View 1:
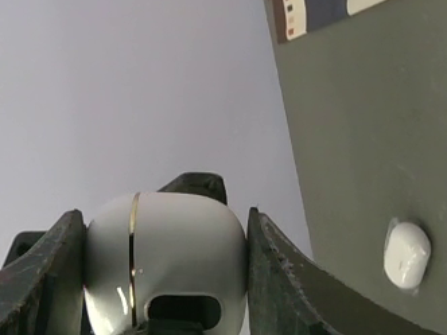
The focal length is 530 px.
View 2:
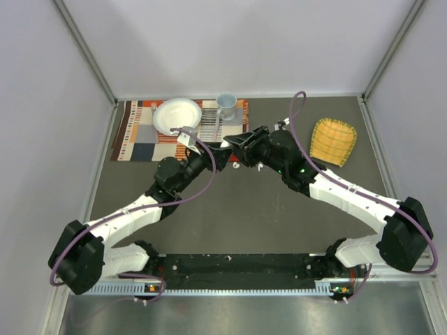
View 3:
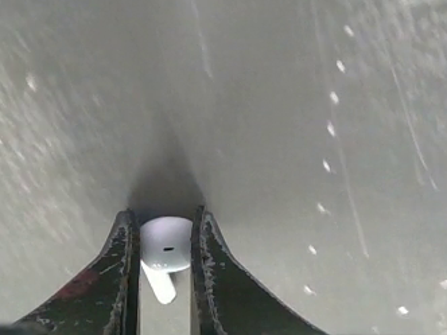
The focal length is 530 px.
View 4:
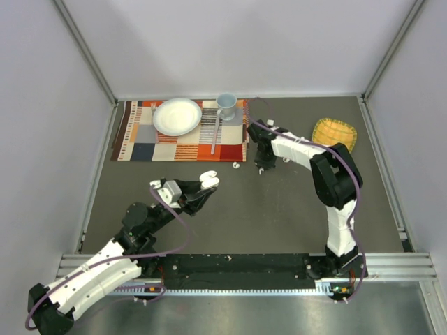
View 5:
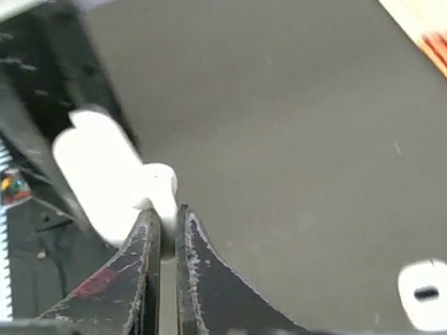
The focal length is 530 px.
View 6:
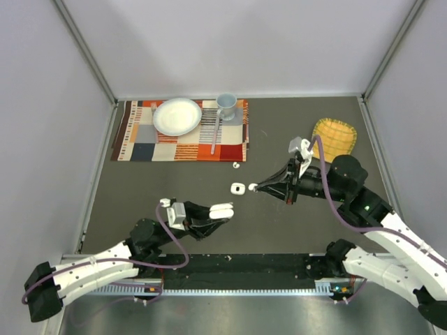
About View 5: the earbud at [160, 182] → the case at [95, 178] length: 1.3 inches
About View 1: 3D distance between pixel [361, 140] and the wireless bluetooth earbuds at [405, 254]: 5.0 inches
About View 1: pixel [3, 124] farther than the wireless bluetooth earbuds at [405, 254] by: 6.9 inches
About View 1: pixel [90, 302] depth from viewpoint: 5.1 inches
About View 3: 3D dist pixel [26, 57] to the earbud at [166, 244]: 2.3 inches
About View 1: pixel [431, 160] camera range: 17.9 inches
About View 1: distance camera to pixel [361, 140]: 21.6 inches
